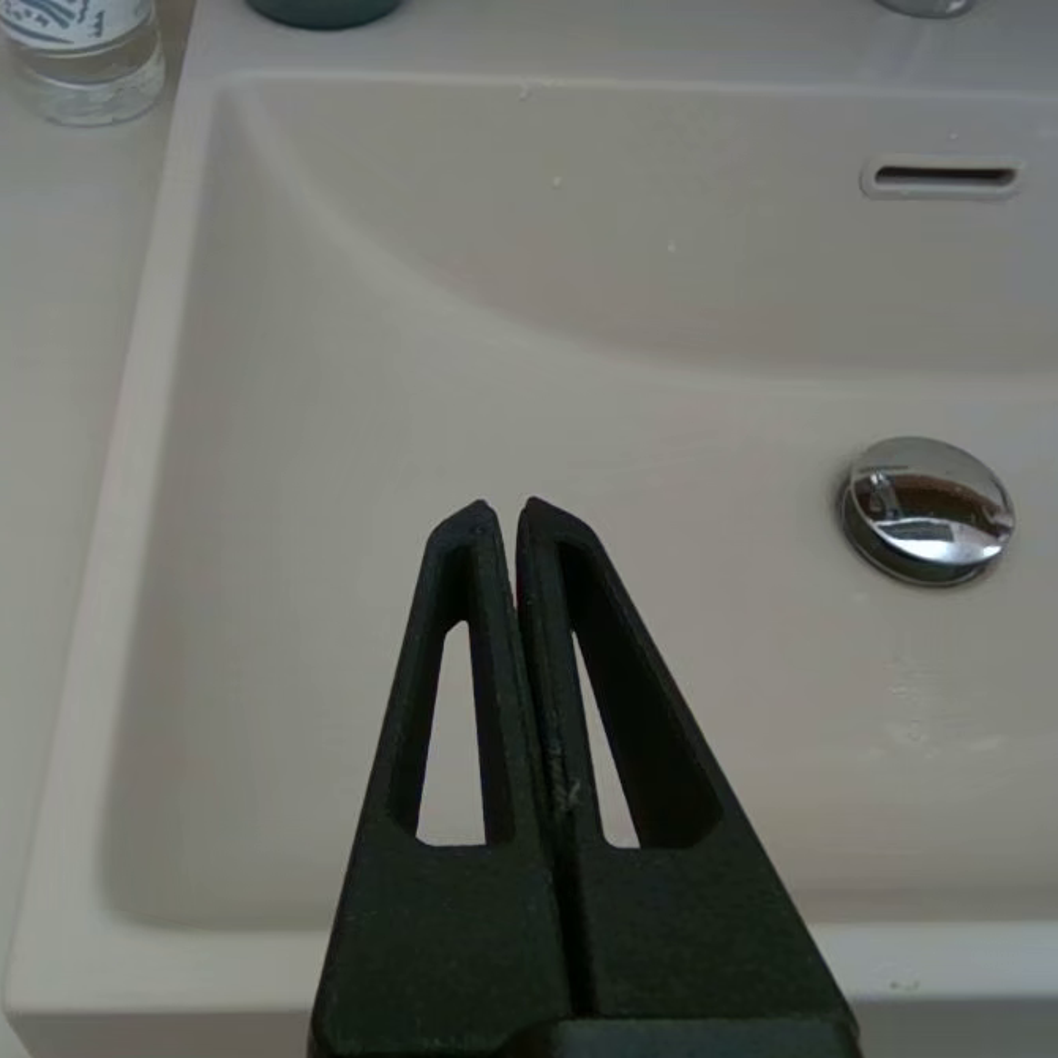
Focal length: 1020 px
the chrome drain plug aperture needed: 2.8 inches
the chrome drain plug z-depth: 16.8 inches
